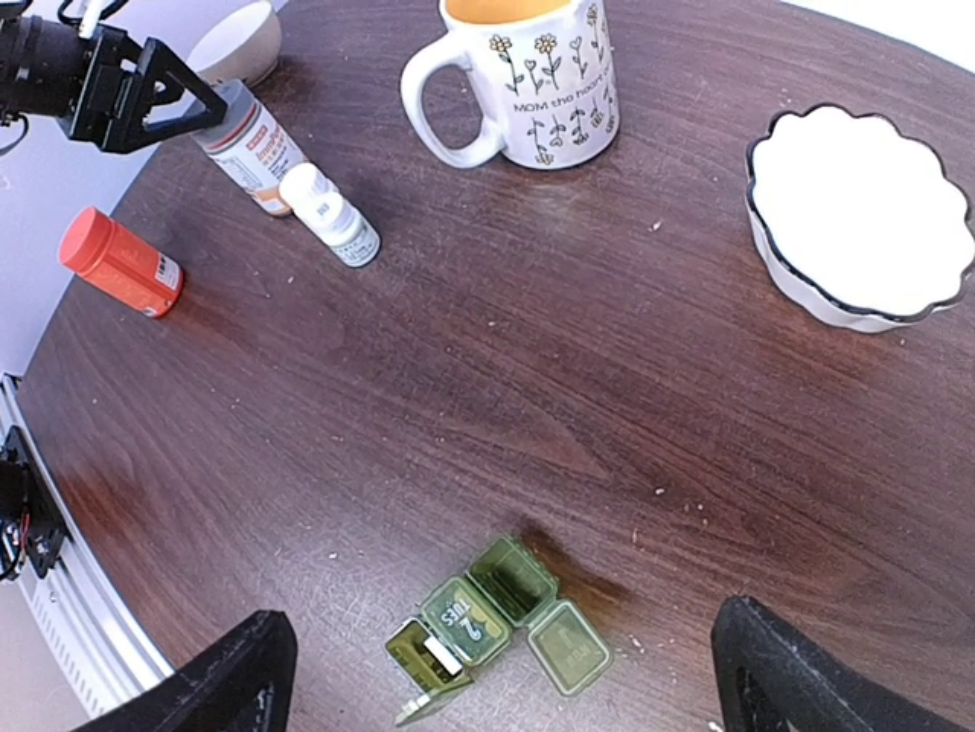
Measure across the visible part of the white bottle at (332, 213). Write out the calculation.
Actual size ≈ 2.9 cm
Edges: (313, 233), (347, 199)
Apparent size = √((347 − 313)² + (233 − 199)²) = 48 px
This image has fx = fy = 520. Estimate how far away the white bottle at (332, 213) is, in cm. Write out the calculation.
Depth = focal length × actual size / apparent size = 520 × 2.9 / 48 = 31.4 cm
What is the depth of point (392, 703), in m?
0.233
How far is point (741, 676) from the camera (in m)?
0.080
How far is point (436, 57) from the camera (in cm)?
23.6
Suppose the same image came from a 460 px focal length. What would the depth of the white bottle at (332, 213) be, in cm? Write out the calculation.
Depth = focal length × actual size / apparent size = 460 × 2.9 / 48 = 27.8 cm
